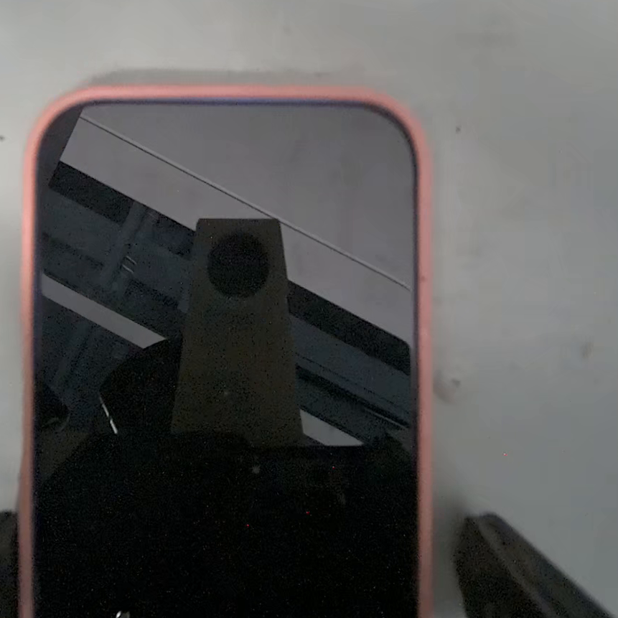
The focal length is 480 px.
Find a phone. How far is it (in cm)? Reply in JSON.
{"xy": [225, 362], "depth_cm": 8.9}
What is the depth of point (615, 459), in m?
0.09
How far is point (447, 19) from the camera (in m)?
0.09
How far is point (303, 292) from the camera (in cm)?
9.1
